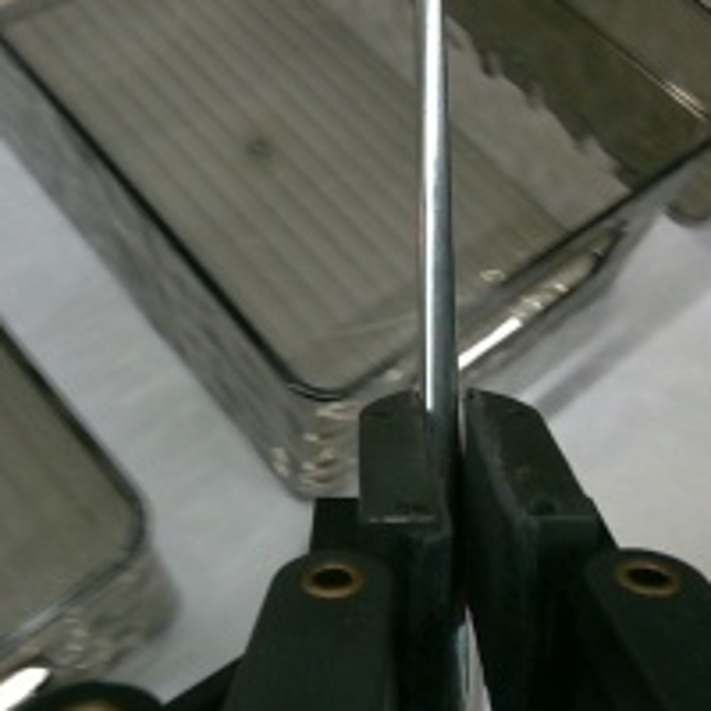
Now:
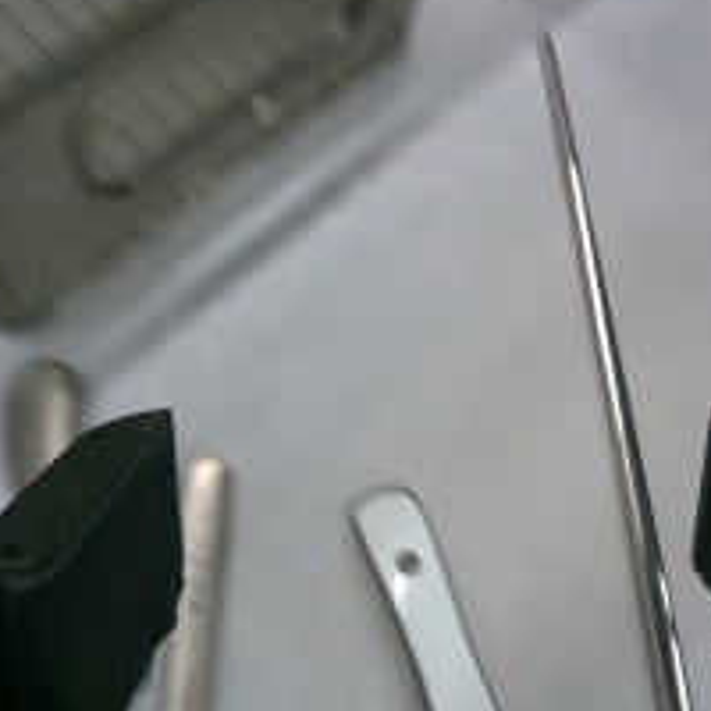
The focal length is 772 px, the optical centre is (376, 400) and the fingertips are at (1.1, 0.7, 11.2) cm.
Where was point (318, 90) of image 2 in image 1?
[554, 322]
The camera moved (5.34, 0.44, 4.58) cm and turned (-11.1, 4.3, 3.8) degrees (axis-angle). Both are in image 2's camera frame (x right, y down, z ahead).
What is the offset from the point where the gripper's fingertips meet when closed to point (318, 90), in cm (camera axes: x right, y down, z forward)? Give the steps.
Same point in image 1: (554, 322)
Lens distortion: small
With the camera's turn undone = (554, 322) rotated by (11.1, -4.3, -3.8) degrees = (489, 158)
Parallax in x = 489 - 318 = 171 px
Pixels from centre = 489 - 376 = 113 px
Depth = (focal length * move right - pixels from centre * move ahead) / parallax = (772 * 5.34 - 113 * 4.58) / 171 = (4122.48 - 517.54) / 171 = 3604.94 / 171 = 21.1 cm
Right of the camera = (x - centre x) * depth / focal length = (318 - 376) * 21.1 / 772 = -1.6 cm
Down from the camera = (y - centre y) * depth / focal length = (90 - 400) * 21.1 / 772 = -8.5 cm
From the fingertips = (right, down, depth) - fingertips = (-1.6, -8.5, 21.1) - (1.1, 0.7, 11.2) = (-2.7, -9.2, 9.9) cm
Between the fingers? no
